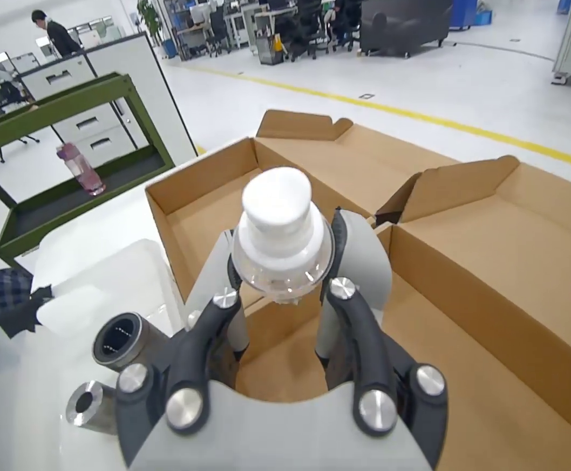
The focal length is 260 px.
Which of the spot at (x=34, y=153) and the spot at (x=357, y=359) is the camera farther from? The spot at (x=34, y=153).
farther from camera: the spot at (x=396, y=218) than the spot at (x=339, y=39)? (Y/N) N.
How far away from the viewer does the spot at (x=479, y=80) sit? Roughly 210.0 centimetres.
In this picture, how far from the camera is the spot at (x=294, y=354)? Roughly 26.1 centimetres.
Has the spot at (x=176, y=224) got more than 110 centimetres of space between it and the camera? (Y/N) N.
What is the true 3D distance from the spot at (x=479, y=80) to the spot at (x=357, y=359)? Roughly 299.1 centimetres.
